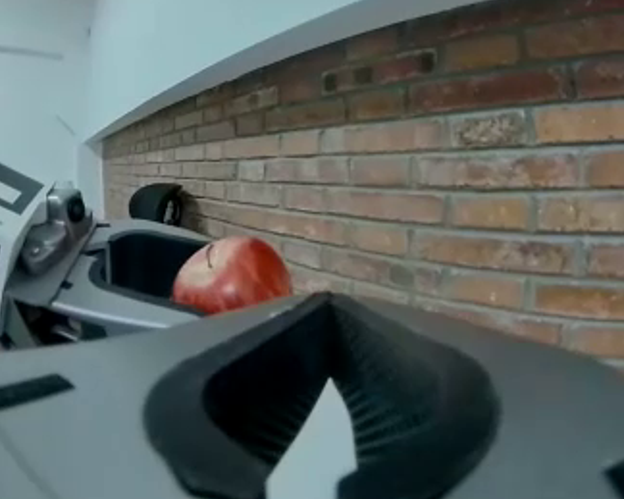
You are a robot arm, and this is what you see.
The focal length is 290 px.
How far is the surface at x=476, y=276 from where the picture was taken? [meters] Format: JSON

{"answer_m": 0.399}

distance camera the surface at x=401, y=130
[meters] Format: JSON

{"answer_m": 0.413}

How far are the surface at x=572, y=103 and the surface at x=355, y=361 from each other? [meters] Format: JSON

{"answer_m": 0.393}

